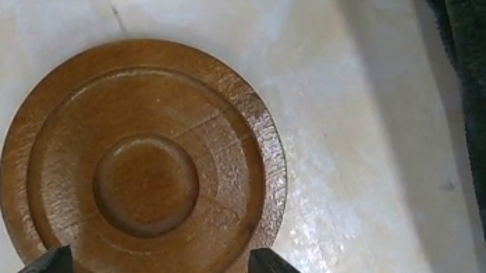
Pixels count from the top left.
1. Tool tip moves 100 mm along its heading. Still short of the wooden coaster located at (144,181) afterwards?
No.
